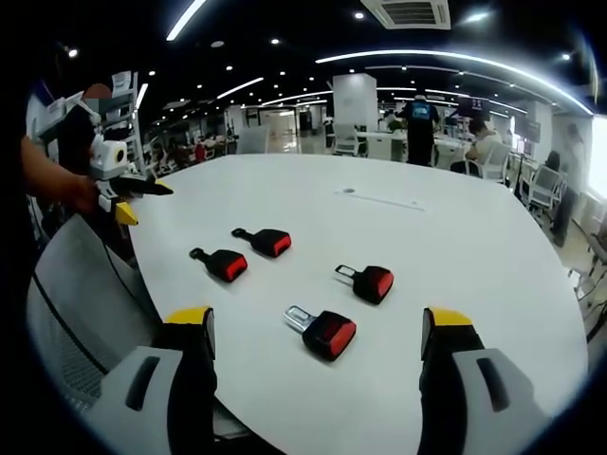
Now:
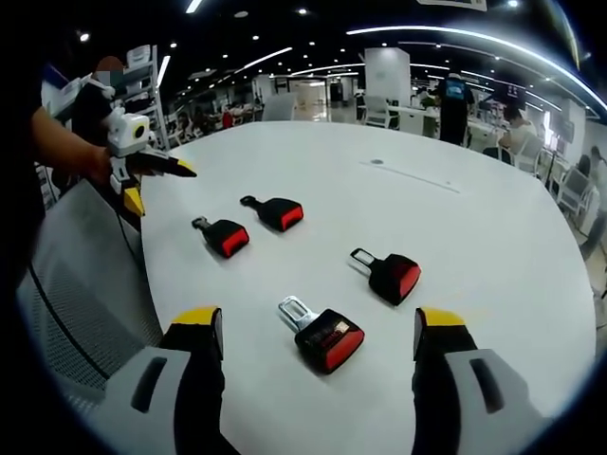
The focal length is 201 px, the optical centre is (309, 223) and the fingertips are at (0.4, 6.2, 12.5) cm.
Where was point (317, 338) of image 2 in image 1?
[320, 333]
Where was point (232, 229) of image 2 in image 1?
[232, 257]
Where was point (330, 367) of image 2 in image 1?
[334, 353]
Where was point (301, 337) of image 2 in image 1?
[306, 335]
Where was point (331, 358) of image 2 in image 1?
[334, 346]
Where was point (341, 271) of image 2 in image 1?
[328, 283]
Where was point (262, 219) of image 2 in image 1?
[255, 248]
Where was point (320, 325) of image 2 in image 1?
[320, 323]
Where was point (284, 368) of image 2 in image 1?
[295, 362]
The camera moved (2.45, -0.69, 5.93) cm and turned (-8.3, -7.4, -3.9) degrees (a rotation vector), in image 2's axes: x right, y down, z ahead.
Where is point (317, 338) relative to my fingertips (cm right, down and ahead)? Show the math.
Match in image 1: (320, 333)
Lens distortion: noticeable, but triangulation still works here
Corrected for the turn = (320, 333) rotated by (8.3, 7.4, 3.9) degrees = (339, 300)
Parallax in y = 300 - 338 = -38 px
Pixels from centre = 300 - 223 = 77 px
Depth = (focal length * move down - pixels from centre * move ahead) / parallax = (201 * (-0.69) - 77 * 5.93) / (-38) = (-138.69 - 456.61) / (-38) = -595.3 / (-38) = 15.7 cm
Right of the camera: about 0.8 cm
Down from the camera: about 10.3 cm
From the fingertips = (right, down, depth) - fingertips = (0.8, 10.3, 15.7) - (0.4, 6.2, 12.5) = (0.4, 4.1, 3.2) cm
If I closed now, would that point be between the fingertips? no
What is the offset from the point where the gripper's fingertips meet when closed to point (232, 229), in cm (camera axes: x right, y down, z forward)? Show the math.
Match in image 1: (232, 257)
Lens distortion: small
Corrected for the turn = (232, 257) rotated by (8.3, 7.4, 3.9) degrees = (260, 223)
Parallax in x = 260 - 232 = 28 px
Pixels from centre = 260 - 309 = -49 px
Depth = (focal length * move right - pixels from centre * move ahead) / parallax = (201 * 2.45 - (-49) * 5.93) / 28 = (492.45 - (-290.57)) / 28 = 783.02 / 28 = 28.0 cm
Right of the camera: about -11.2 cm
Down from the camera: about 1.0 cm
From the fingertips = (right, down, depth) - fingertips = (-11.2, 1.0, 28.0) - (0.4, 6.2, 12.5) = (-11.6, -5.2, 15.5) cm
If I closed now, would that point be between the fingertips? no
